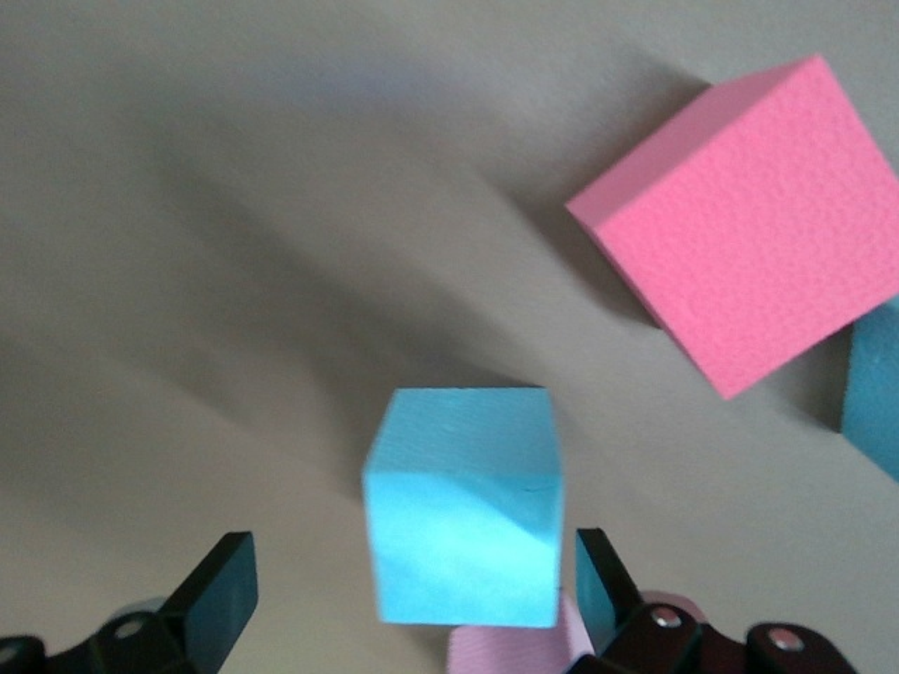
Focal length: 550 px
Am I, at my fingertips, closer than 0.18 metres to the pink block at (747,221)? True or false?
True
Which way and how far, on each of its three axes, should the hand travel to reach the light blue block at (464,469) (meters)?
0.014 metres to the right, 0.021 metres up and 0.001 metres forward
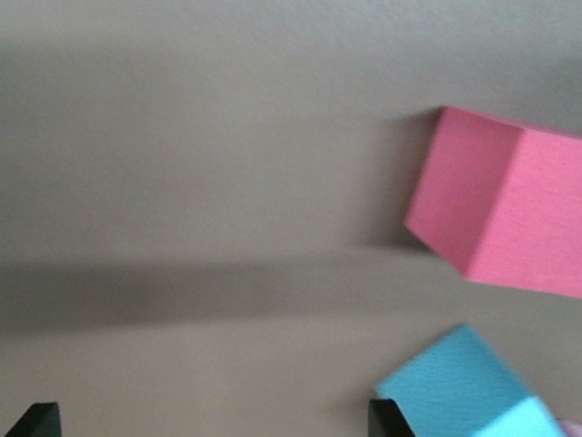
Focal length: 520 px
Am I, at my fingertips, closer than 0.32 metres to the blue block at (468,406)? True or false?
True
Which way and how far, on each of its three axes, should the hand travel to reach the pink block at (527,207) (meters)?
0.111 metres to the right, 0.060 metres up and 0.030 metres forward
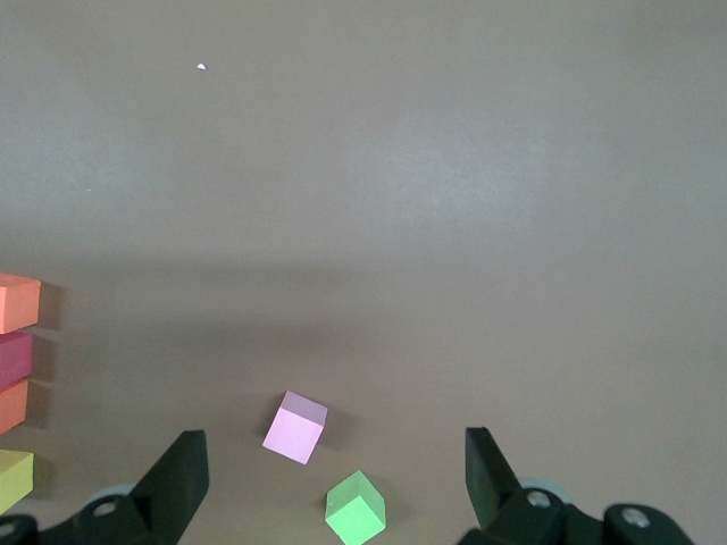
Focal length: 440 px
Am I, at my fingertips, closer than 0.9 metres to the pink cube at (299,422)? True or false?
True
